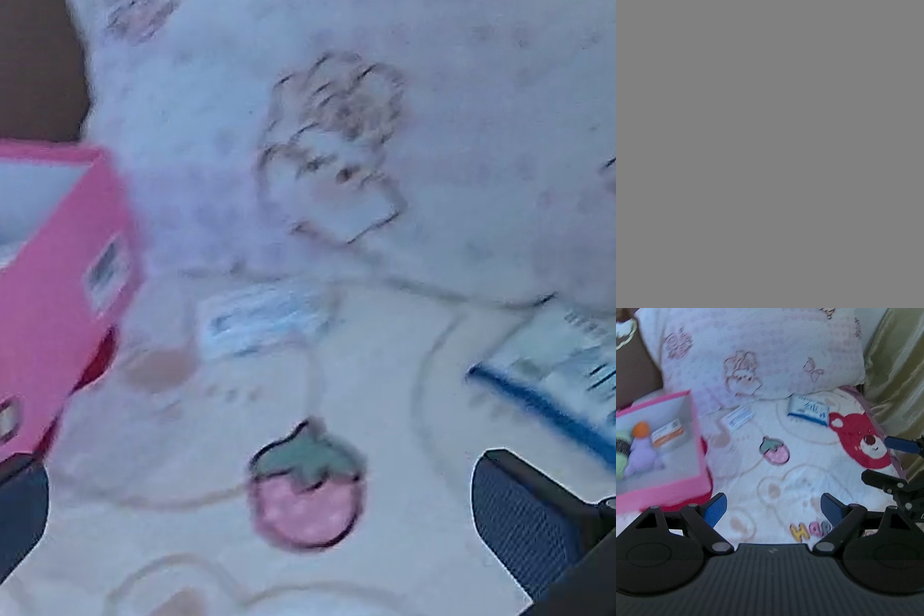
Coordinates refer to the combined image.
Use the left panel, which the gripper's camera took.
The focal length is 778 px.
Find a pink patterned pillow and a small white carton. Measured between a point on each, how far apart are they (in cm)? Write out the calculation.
Pink patterned pillow: pixel (526, 37), depth: about 43.1 cm
Small white carton: pixel (261, 319), depth: about 47.9 cm
Gap across the image: about 23.3 cm
Depth gap = 47.9 - 43.1 = 4.8 cm
Straight-line distance = sqrt(gap across the image^2 + depth gap^2) = sqrt(23.3^2 + 4.8^2) = 23.8 cm
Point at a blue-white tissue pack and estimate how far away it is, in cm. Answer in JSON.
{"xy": [594, 386], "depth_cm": 39.6}
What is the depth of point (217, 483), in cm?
41.7
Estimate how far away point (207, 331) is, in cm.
48.1
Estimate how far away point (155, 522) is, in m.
0.402
